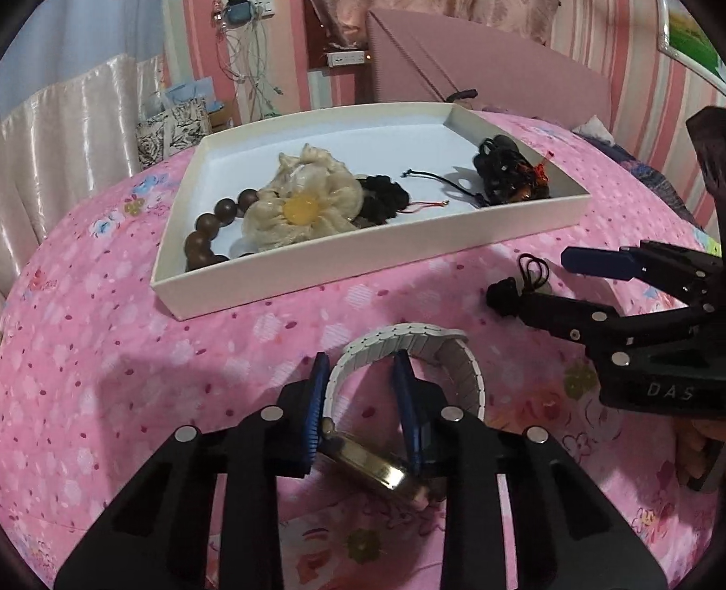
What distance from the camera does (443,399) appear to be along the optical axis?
0.287ft

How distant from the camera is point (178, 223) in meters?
0.168

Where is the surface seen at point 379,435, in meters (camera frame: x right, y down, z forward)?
(0.007, 0.058, 0.109)

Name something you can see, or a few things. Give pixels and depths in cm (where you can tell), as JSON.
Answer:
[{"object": "gold case", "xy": [377, 466], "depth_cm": 7.8}, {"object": "pink board", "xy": [453, 64], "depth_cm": 87.2}, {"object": "white link band", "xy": [407, 336]}, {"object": "cream flower scrunchie", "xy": [305, 204], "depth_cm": 15.4}, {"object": "patterned bag", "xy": [175, 129], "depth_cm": 51.7}, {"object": "shallow white tray", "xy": [360, 269], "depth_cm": 15.9}]

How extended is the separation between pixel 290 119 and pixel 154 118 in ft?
1.790

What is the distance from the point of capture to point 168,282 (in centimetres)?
12.0

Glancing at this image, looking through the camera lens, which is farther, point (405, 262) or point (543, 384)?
point (405, 262)

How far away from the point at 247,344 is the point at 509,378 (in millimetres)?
131

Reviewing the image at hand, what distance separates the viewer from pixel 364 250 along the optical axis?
149 millimetres

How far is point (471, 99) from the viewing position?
961 millimetres

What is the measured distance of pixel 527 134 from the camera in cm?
32.6

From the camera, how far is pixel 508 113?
0.827 metres

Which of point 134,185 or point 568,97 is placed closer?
point 134,185

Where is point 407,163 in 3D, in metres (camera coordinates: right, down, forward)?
(0.043, -0.126, 0.253)

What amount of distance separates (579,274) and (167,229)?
0.283 m

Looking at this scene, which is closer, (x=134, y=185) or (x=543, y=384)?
(x=543, y=384)

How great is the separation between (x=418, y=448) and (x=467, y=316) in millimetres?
92

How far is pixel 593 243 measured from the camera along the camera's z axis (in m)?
0.188
